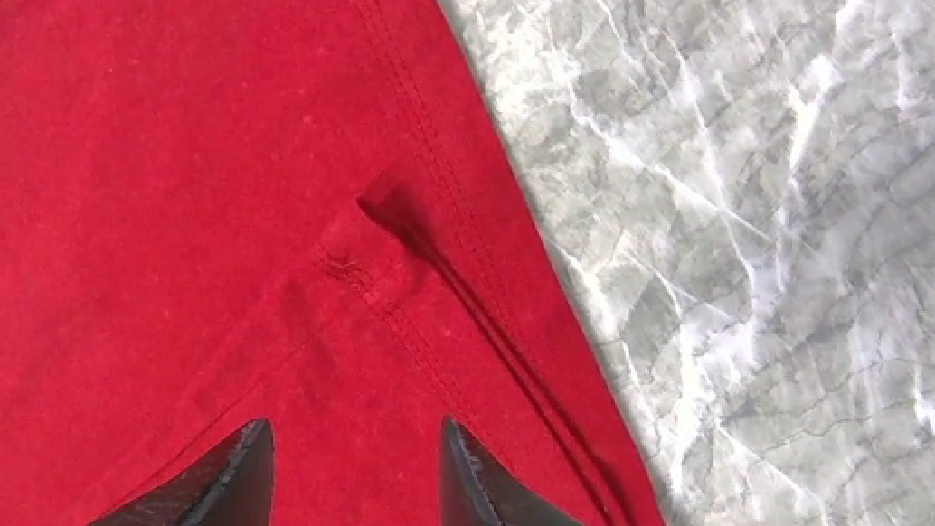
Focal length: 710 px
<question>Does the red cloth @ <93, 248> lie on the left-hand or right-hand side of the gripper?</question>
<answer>left</answer>
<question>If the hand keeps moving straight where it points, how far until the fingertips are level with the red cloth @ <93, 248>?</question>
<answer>~13.3cm</answer>
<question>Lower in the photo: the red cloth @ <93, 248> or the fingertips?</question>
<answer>the fingertips</answer>
